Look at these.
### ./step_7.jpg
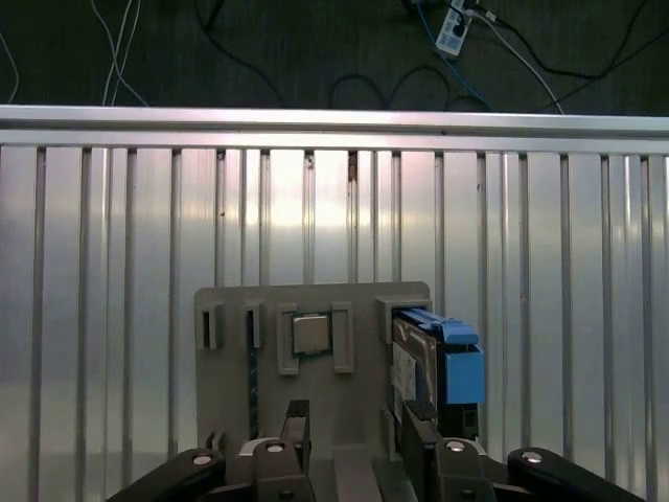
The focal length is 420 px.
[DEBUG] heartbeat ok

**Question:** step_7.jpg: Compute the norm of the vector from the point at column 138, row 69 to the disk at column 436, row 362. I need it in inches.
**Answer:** approx. 52.7 in

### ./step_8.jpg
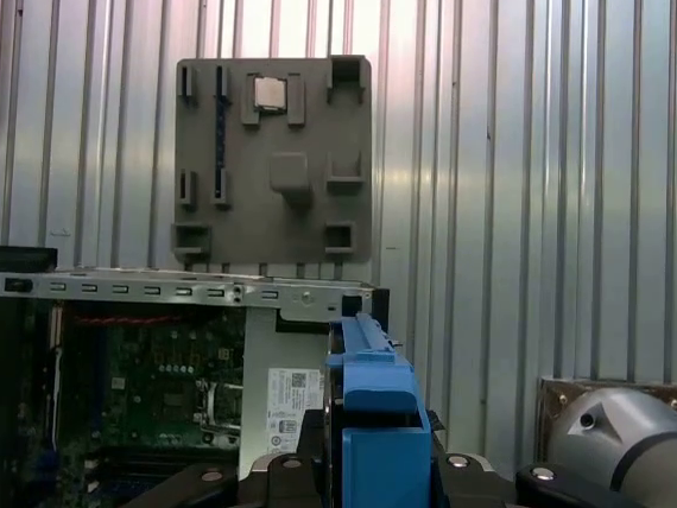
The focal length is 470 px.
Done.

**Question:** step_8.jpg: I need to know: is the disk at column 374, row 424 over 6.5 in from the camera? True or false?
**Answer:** false

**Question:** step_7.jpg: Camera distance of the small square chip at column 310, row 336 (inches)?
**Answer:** approx. 14.0 in

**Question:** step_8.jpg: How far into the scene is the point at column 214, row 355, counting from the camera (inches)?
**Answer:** approx. 18.8 in

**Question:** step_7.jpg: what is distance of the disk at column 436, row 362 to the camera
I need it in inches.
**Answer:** approx. 8.6 in

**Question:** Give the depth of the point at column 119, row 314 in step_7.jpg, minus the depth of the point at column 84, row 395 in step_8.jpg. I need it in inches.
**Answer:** -3.2 in

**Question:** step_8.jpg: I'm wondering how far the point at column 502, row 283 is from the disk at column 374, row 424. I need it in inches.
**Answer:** approx. 16.4 in

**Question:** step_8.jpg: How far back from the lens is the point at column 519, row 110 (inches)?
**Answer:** approx. 20.1 in

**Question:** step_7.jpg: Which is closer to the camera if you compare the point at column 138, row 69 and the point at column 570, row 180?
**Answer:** the point at column 570, row 180

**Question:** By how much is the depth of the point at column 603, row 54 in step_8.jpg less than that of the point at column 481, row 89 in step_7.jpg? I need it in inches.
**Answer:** 29.5 in

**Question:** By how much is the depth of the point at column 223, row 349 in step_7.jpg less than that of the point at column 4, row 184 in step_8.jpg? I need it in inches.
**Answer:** 5.5 in

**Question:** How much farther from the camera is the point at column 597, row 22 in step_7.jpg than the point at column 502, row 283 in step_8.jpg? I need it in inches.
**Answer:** 31.2 in

